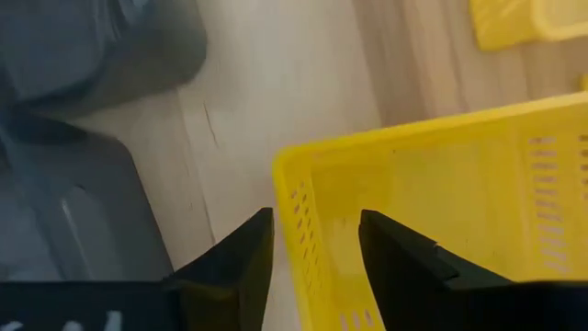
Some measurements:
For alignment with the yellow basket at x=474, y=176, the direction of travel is right.
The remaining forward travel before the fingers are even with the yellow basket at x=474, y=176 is 66 mm.
